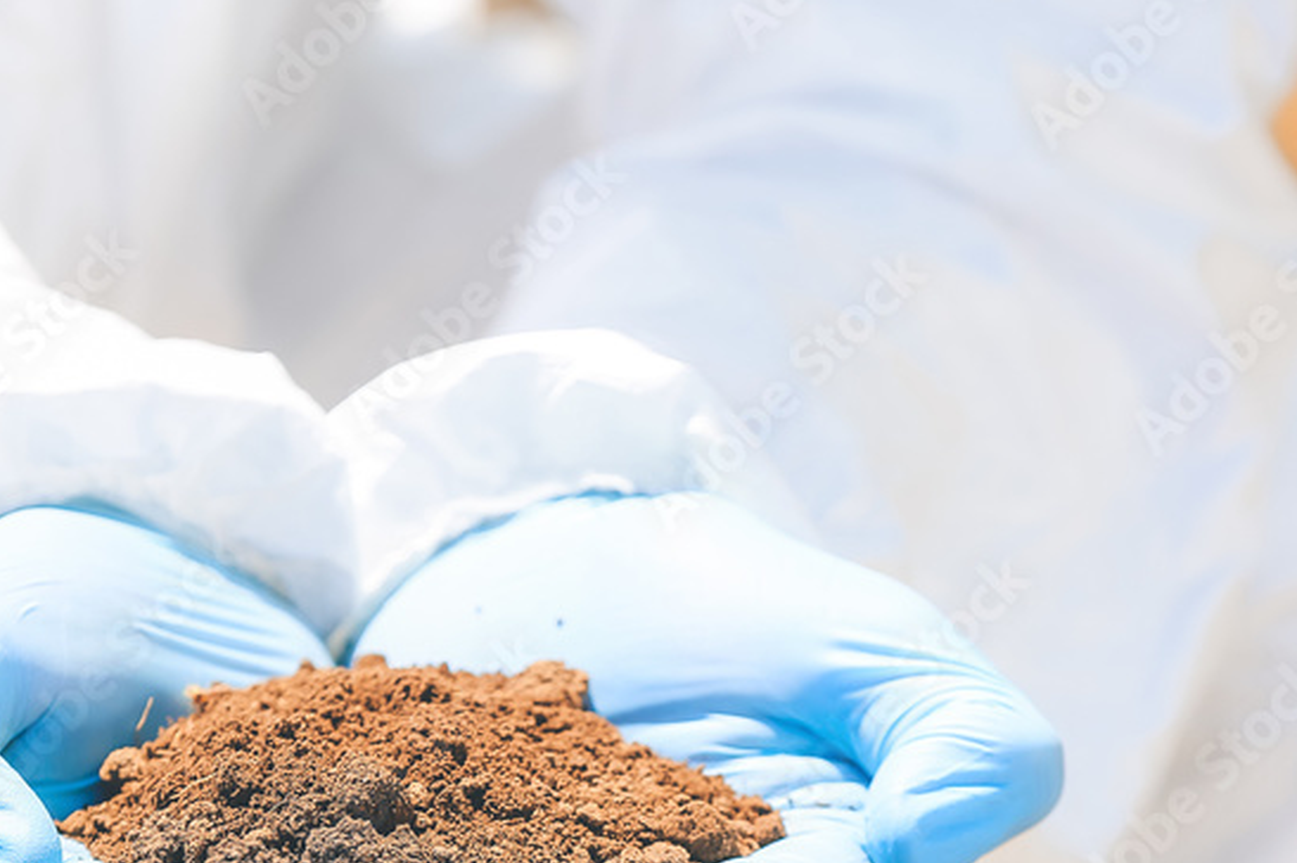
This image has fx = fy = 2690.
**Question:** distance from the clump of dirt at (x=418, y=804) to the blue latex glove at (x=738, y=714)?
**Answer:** ~0.072 m

